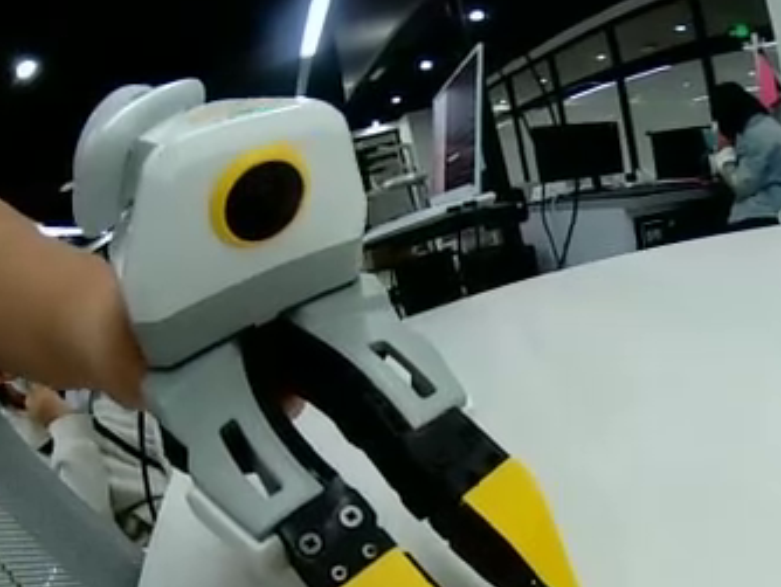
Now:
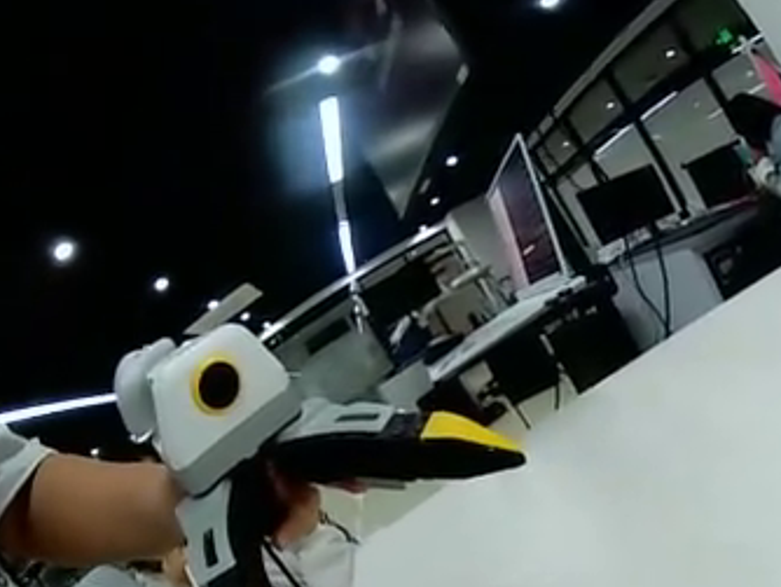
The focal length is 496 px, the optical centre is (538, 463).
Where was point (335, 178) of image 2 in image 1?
[306, 53]
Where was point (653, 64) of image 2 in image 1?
[658, 33]
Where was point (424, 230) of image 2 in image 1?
[376, 125]
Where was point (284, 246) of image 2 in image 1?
hidden
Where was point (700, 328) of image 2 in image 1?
[592, 271]
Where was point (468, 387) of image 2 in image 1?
hidden
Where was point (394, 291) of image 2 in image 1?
hidden
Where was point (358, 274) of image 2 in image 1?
hidden
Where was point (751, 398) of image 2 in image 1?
[608, 337]
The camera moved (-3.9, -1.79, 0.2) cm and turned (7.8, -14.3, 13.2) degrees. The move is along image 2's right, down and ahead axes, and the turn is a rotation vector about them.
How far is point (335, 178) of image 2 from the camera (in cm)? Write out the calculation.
In image 1: (306, 53)
Lens distortion: too large to triangulate
Estimated depth ≈ 307.5 cm
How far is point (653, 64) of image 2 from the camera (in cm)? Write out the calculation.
In image 1: (658, 33)
Lens distortion: too large to triangulate
Estimated depth ≈ 280.0 cm
